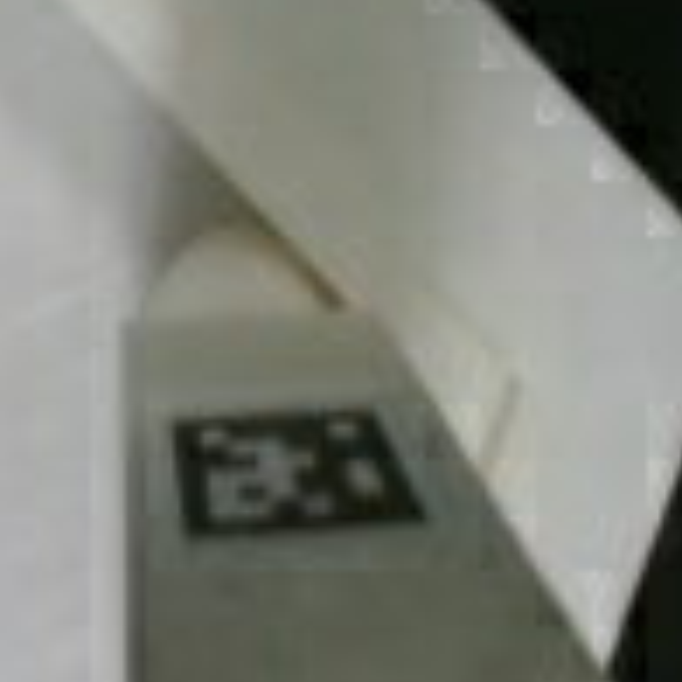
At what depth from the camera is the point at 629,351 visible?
0.141m

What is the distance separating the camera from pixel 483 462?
0.141 m

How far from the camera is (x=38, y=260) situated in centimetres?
16.1

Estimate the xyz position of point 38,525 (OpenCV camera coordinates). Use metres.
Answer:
(-0.046, 0.016, 0.165)

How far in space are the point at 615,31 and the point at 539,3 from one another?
0.038 ft

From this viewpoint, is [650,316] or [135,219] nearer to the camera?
[650,316]

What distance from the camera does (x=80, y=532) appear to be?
0.166 meters

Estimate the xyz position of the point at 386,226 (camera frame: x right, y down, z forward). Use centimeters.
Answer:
(0.6, -0.8, 13.7)

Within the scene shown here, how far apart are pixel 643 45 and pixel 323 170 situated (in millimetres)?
57

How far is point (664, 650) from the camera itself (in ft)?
0.575

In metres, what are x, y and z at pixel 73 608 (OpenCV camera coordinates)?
(-0.041, 0.023, 0.167)

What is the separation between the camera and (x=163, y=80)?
134mm

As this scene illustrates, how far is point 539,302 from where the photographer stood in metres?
0.140

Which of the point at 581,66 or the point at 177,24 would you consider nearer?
the point at 177,24

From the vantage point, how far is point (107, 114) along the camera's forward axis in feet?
0.523

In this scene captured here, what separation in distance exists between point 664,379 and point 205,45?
62 mm

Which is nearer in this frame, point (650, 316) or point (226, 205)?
point (650, 316)

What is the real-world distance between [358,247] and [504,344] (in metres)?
0.020

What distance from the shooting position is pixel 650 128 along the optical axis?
16.7 centimetres
